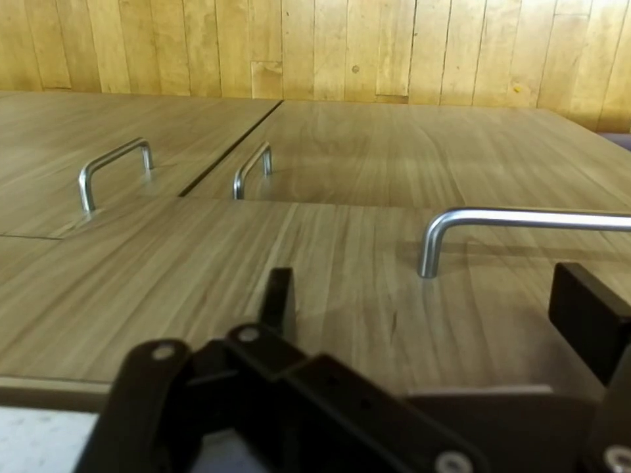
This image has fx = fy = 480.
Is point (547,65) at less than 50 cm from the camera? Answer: No.
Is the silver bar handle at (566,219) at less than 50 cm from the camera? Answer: Yes.
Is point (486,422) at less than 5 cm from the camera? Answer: No.
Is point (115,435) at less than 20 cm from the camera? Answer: Yes.
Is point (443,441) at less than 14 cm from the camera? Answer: Yes.
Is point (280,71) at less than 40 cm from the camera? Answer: No.
